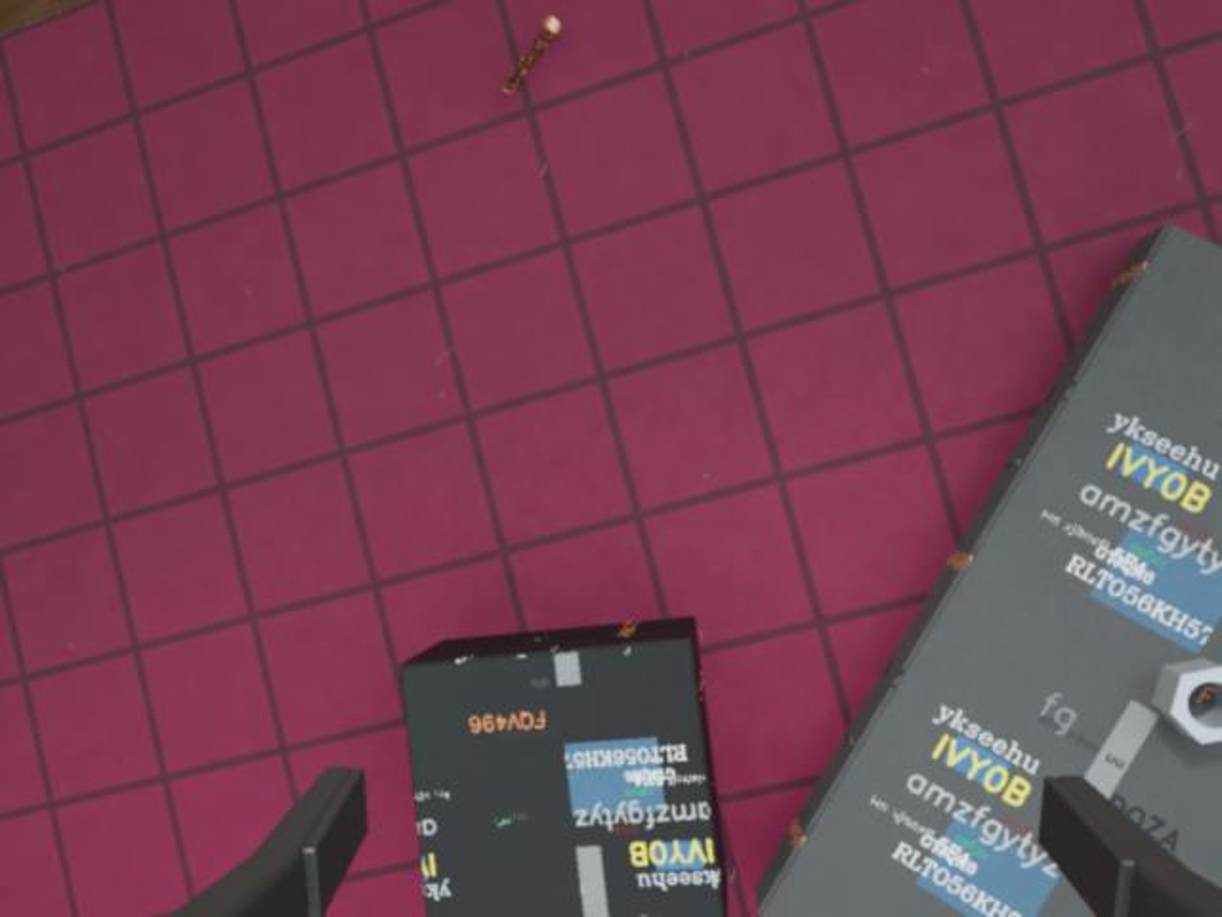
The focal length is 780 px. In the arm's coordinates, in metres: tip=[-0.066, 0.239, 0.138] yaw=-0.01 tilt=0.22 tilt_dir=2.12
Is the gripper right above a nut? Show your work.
Nut: at (1179, 692)
Going straight down, the gripper lands at: (712, 649)
Offset right in the image ≈ 0.107 m
Offset up in the image ≈ -0.001 m
Image right, in the arm's axes = (cos(yaw), sin(yaw)) = (cos(-0.01), sin(-0.01)) = (1.000, -0.010)
Image up, in the arm's axes = (-sin(yaw), cos(yaw)) = (0.010, 1.000)
Move = offset right × image right + offset up × image up = 0.107 × (1.000, -0.010) + (-0.001) × (0.010, 1.000) = (0.107, -0.002) m
Target = tip + move = (-0.066, 0.239) + (0.107, -0.002) = (0.041, 0.237) m
Distance to move = √(0.107² + (-0.002)²) = 0.107 m
Lined up (within 0.02 m)? 0.107 ≥ 0.02, so no
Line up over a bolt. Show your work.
Bolt: at (533, 54)
Going straight down, the gripper lands at: (712, 649)
Offset right in the image ≈ -0.052 m
Offset up in the image ≈ 0.169 m
Image right, in the arm's axes = (cos(yaw), sin(yaw)) = (cos(-0.01), sin(-0.01)) = (1.000, -0.010)
Image up, in the arm's axes = (-sin(yaw), cos(yaw)) = (0.010, 1.000)
Move = offset right × image right + offset up × image up = -0.052 × (1.000, -0.010) + 0.169 × (0.010, 1.000) = (-0.050, 0.170) m
Target = tip + move = (-0.066, 0.239) + (-0.050, 0.170) = (-0.116, 0.409) m
Distance to move = √((-0.050)² + 0.170²) = 0.177 m
Lined up already (within 0.02 m)? 0.177 ≥ 0.02, so no
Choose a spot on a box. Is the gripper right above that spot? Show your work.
Box: at (566, 774)
Going straight down, the gripper lands at: (712, 649)
Offset right in the image ≈ -0.035 m
Offset up in the image ≈ -0.025 m
Image right, in the arm's axes = (cos(yaw), sin(yaw)) = (cos(-0.01), sin(-0.01)) = (1.000, -0.010)
Image up, in the arm's axes = (-sin(yaw), cos(yaw)) = (0.010, 1.000)
Move = offset right × image right + offset up × image up = -0.035 × (1.000, -0.010) + (-0.025) × (0.010, 1.000) = (-0.035, -0.025) m
Target = tip + move = (-0.066, 0.239) + (-0.035, -0.025) = (-0.101, 0.214) m
Distance to move = √((-0.035)² + (-0.025)²) = 0.043 m
Lined up (within 0.02 m)? 0.043 ≥ 0.02, so no
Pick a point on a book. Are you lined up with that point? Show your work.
Book: at (1049, 639)
Going straight down, the gripper lands at: (712, 649)
Offset right in the image ≈ 0.083 m
Offset up in the image ≈ 0.009 m
Image right, in the arm's axes = (cos(yaw), sin(yaw)) = (cos(-0.01), sin(-0.01)) = (1.000, -0.010)
Image up, in the arm's axes = (-sin(yaw), cos(yaw)) = (0.010, 1.000)
Move = offset right × image right + offset up × image up = 0.083 × (1.000, -0.010) + 0.009 × (0.010, 1.000) = (0.083, 0.008) m
Target = tip + move = (-0.066, 0.239) + (0.083, 0.008) = (0.017, 0.247) m
Distance to move = √(0.083² + 0.008²) = 0.083 m
Lined up (within 0.02 m)? 0.083 ≥ 0.02, so no
